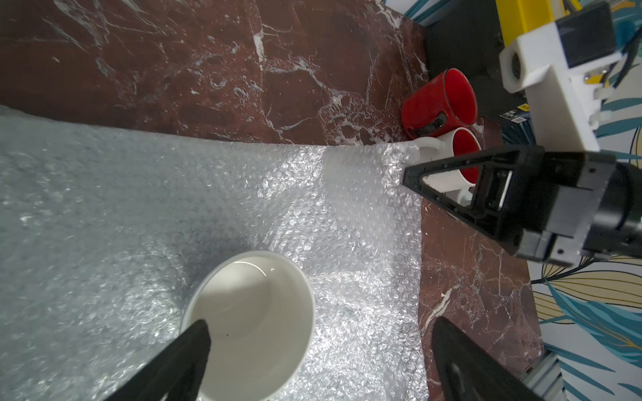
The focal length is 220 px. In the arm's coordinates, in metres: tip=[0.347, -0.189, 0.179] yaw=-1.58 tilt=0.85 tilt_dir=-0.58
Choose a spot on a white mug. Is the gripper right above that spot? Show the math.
White mug: at (252, 299)
Where the gripper would land: (241, 284)
Gap right in the picture: about 0.013 m
Gap up in the picture: about -0.014 m
Picture right, in the arm's axes = (cos(yaw), sin(yaw)) = (cos(-1.58), sin(-1.58)) = (-0.009, -1.000)
Picture up, in the arm's axes = (-sin(yaw), cos(yaw)) = (1.000, -0.009)
Move = gap right * picture right + gap up * picture up = 0.013 * (-0.009, -1.000) + (-0.014) * (1.000, -0.009) = (-0.014, -0.013) m
Target = tip + move = (0.347, -0.189) + (-0.014, -0.013) = (0.333, -0.202) m
Distance to move = sqrt((-0.014)^2 + (-0.013)^2) = 0.019 m
Lined up (within 0.02 m)? 0.019 < 0.02, so yes
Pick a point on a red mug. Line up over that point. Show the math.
Red mug: at (440, 109)
Where the gripper would land: (241, 284)
Gap right in the picture: about 0.250 m
Gap up in the picture: about 0.220 m
Picture right, in the arm's axes = (cos(yaw), sin(yaw)) = (cos(-1.58), sin(-1.58)) = (-0.009, -1.000)
Picture up, in the arm's axes = (-sin(yaw), cos(yaw)) = (1.000, -0.009)
Move = gap right * picture right + gap up * picture up = 0.250 * (-0.009, -1.000) + 0.220 * (1.000, -0.009) = (0.218, -0.252) m
Target = tip + move = (0.347, -0.189) + (0.218, -0.252) = (0.565, -0.441) m
Distance to move = sqrt(0.218^2 + (-0.252)^2) = 0.333 m
Lined up already (within 0.02 m)? 0.333 >= 0.02, so no
